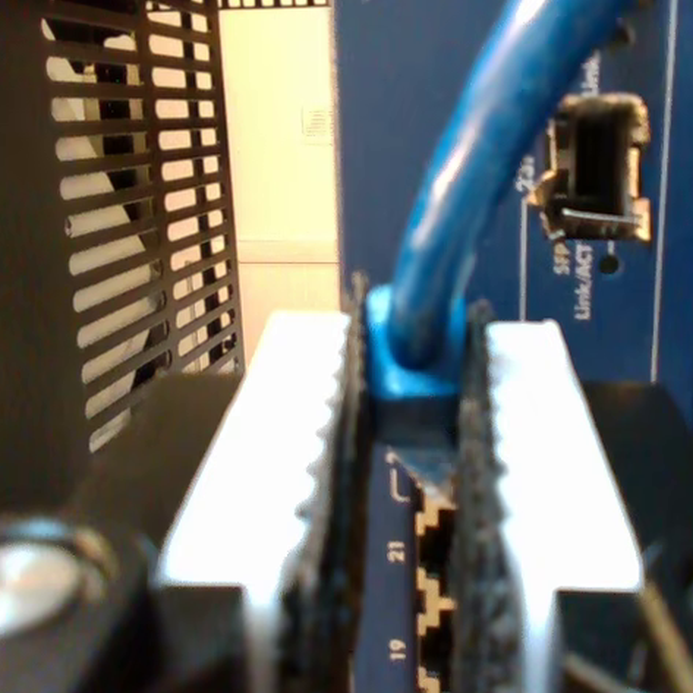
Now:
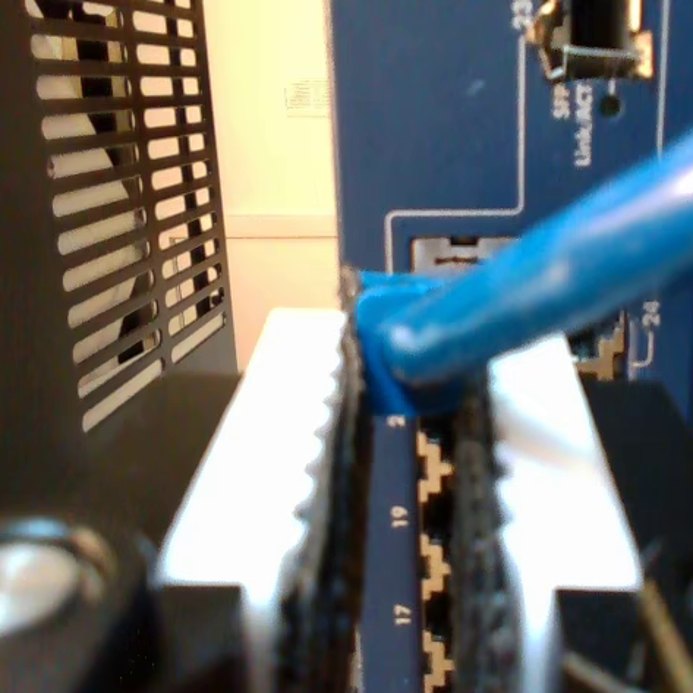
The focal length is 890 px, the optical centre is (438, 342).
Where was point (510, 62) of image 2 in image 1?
[513, 220]
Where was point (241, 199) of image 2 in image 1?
[254, 225]
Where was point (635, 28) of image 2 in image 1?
[634, 194]
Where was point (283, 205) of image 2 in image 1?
[297, 232]
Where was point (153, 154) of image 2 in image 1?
[169, 205]
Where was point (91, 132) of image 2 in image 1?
[109, 188]
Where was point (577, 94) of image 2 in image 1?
[577, 253]
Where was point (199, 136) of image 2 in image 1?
[215, 184]
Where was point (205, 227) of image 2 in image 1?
[219, 273]
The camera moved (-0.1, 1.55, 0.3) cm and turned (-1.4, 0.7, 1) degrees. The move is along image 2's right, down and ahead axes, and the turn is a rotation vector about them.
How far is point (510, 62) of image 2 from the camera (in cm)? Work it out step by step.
Match in image 1: (513, 220)
Lens distortion: small
Corrected for the turn = (513, 220) rotated by (1.4, -0.7, -1) degrees = (500, 197)
Disparity in y = 197 - 62 = 135 px
Pixels from centre = 197 - 342 = -145 px
Depth = (focal length × move down - pixels from centre × move ahead) / disparity = (890 × 1.55 - (-145) × 0.3) / 135 = (1379.5 - (-43.5)) / 135 = 1423 / 135 = 10.5 cm
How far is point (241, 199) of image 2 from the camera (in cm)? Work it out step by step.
Match in image 1: (254, 225)
Lens distortion: small
Corrected for the turn = (254, 225) rotated by (1.4, -0.7, -1) degrees = (240, 206)
Disparity in y = 206 - 199 = 7 px, too small to triangulate
Depth by eye ≈ 214.7 cm
